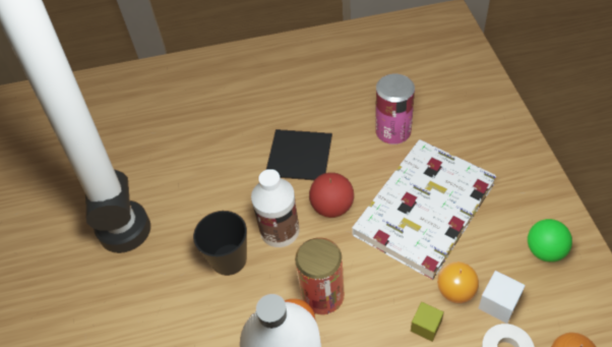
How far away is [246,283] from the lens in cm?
101.8

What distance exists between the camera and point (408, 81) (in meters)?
1.086

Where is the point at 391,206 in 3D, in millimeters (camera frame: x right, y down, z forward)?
(142, 54, 1054)

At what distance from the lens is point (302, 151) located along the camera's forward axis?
3.816ft

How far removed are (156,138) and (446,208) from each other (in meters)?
0.554

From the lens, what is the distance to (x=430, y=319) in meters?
0.920

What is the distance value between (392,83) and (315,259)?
1.182 ft

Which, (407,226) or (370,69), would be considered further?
(370,69)

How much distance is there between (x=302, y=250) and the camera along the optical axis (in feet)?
2.967

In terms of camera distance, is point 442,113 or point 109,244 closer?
point 109,244

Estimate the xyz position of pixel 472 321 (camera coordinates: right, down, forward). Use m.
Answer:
(0.247, 0.219, 0.950)

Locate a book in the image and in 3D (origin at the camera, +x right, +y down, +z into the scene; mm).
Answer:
(424, 208), at (195, 57, 1047)

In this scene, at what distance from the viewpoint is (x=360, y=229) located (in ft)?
3.387

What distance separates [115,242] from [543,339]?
0.673 metres

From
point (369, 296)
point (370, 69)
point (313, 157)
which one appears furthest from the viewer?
point (370, 69)

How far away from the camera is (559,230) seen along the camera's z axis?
95.4 cm

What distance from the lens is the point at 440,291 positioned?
954 mm

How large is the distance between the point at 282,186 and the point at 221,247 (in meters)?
0.167
